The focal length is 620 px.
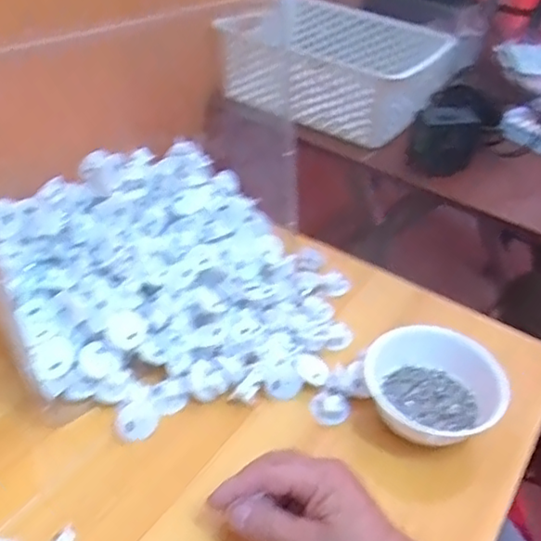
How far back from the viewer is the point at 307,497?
0.415 m

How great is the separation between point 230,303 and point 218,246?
0.058 metres

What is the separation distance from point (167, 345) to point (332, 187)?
566mm

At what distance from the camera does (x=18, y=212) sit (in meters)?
0.530

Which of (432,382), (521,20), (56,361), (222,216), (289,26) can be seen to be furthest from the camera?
(521,20)

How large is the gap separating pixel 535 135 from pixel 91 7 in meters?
1.751

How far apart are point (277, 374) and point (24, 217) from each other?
0.843 feet

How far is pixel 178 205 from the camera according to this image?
0.620 meters

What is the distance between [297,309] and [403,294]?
0.443 ft

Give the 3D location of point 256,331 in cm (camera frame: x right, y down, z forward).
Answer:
(-1.3, 5.7, 57.9)

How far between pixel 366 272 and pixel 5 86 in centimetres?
51.4

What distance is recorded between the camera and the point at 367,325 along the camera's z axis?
0.712 metres

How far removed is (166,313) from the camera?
570mm

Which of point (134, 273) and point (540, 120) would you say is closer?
point (134, 273)

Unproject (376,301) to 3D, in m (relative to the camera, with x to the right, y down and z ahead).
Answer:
(0.119, 0.034, 0.700)

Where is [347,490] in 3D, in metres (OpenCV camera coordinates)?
(0.051, 0.146, 0.415)

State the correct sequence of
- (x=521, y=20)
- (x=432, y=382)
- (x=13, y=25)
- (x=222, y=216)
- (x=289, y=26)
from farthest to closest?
(x=13, y=25) → (x=521, y=20) → (x=289, y=26) → (x=222, y=216) → (x=432, y=382)

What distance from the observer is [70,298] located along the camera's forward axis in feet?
1.778

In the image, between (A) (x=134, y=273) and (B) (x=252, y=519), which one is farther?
(A) (x=134, y=273)

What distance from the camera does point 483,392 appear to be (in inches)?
21.57

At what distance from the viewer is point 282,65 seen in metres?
0.837

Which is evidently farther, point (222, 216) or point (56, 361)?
point (222, 216)

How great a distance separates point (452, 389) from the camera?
56.0cm
